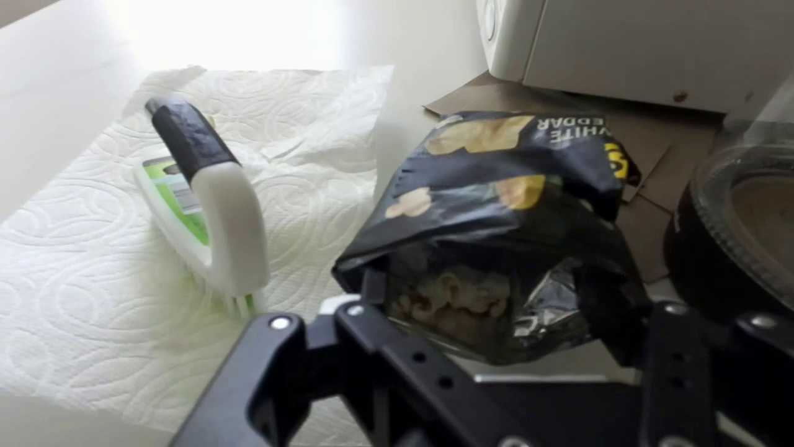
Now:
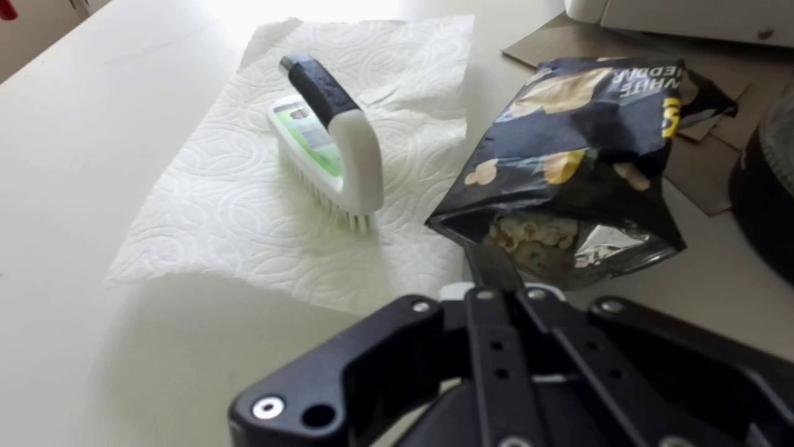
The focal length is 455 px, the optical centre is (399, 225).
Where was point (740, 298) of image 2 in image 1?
hidden
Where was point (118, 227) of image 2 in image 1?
out of view
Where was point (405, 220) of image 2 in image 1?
[301, 298]
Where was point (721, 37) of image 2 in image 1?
[640, 99]
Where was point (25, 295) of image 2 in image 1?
out of view
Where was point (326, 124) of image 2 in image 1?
[189, 179]
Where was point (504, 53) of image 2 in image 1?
[426, 109]
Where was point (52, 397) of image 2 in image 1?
out of view
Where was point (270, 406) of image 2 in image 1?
on the gripper
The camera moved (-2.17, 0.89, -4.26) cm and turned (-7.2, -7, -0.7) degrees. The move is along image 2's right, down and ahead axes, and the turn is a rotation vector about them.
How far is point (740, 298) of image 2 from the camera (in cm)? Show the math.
In image 1: hidden, so can't triangulate
Depth ≈ 23.3 cm
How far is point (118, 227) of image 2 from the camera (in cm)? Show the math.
In image 1: out of view, so can't triangulate
Depth ≈ 25.6 cm
